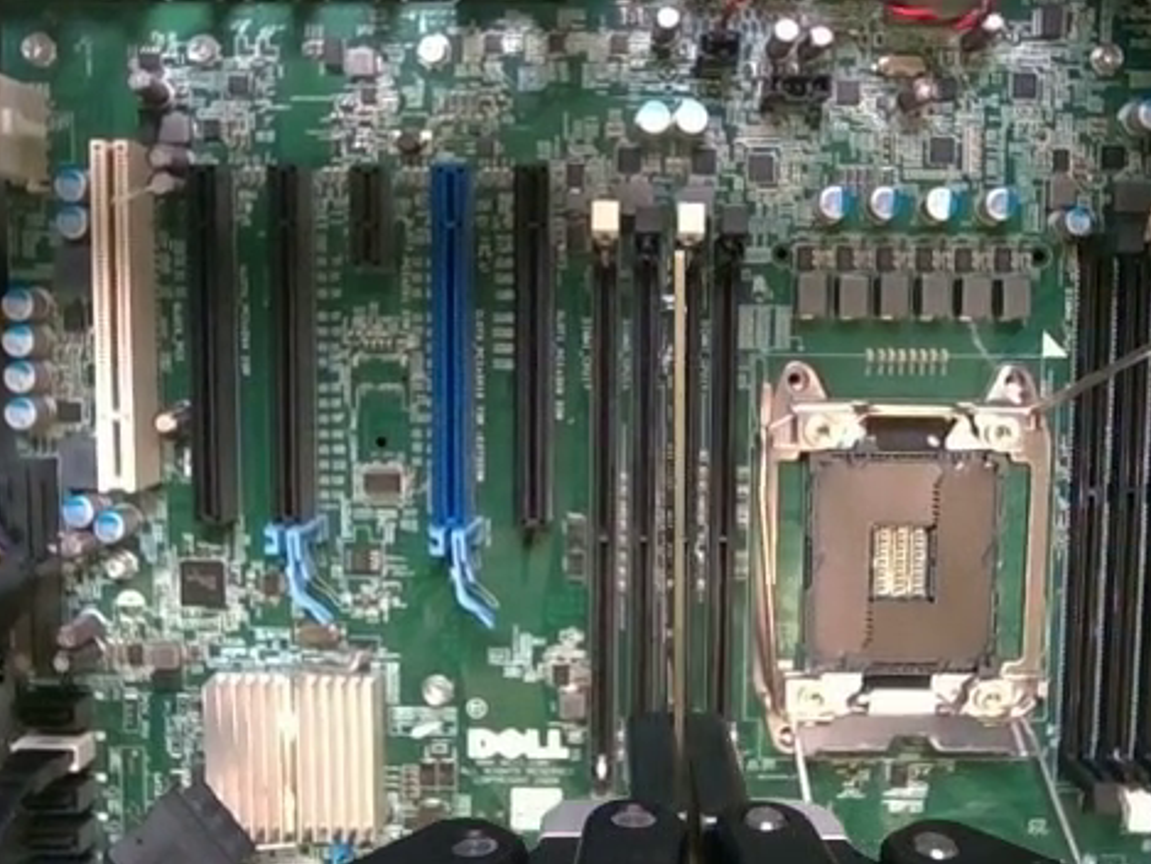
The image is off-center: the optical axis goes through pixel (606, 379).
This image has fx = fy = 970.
Give the position of the empty processor socket in the camera frame (x right, y down, z forward), in centimeters.
7.8, 4.8, 25.5
Give me the signed offset of the heatsink from the camera along each of the axes x right, y down, z forward, in centimeters.
-8.3, 9.8, 25.4
